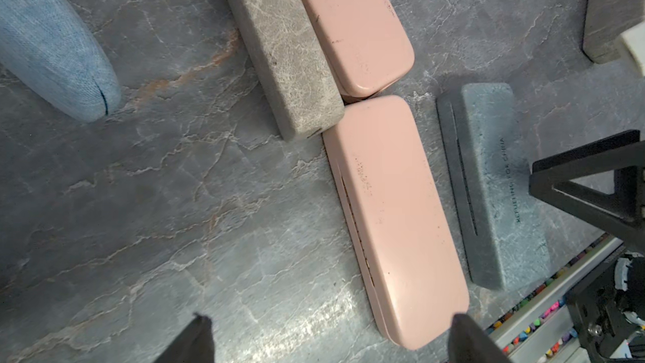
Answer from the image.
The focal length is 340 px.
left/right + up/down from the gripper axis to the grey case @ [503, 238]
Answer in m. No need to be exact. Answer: 0.14 metres to the right, 0.10 metres down
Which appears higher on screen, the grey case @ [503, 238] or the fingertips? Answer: the grey case @ [503, 238]
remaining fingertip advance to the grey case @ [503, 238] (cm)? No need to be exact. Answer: 15 centimetres
